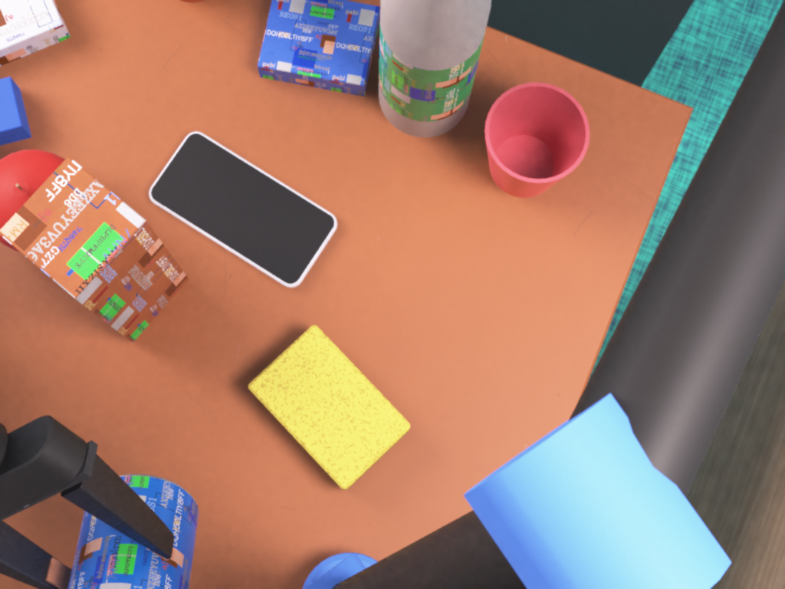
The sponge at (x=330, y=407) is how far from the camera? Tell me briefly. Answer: From the viewpoint of this photo, the sponge at (x=330, y=407) is 92.0cm away.
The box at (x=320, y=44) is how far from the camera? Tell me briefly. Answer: From the viewpoint of this photo, the box at (x=320, y=44) is 98.3cm away.
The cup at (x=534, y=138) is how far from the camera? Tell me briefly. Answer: From the viewpoint of this photo, the cup at (x=534, y=138) is 99.5cm away.
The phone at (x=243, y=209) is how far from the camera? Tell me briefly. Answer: From the viewpoint of this photo, the phone at (x=243, y=209) is 97.4cm away.
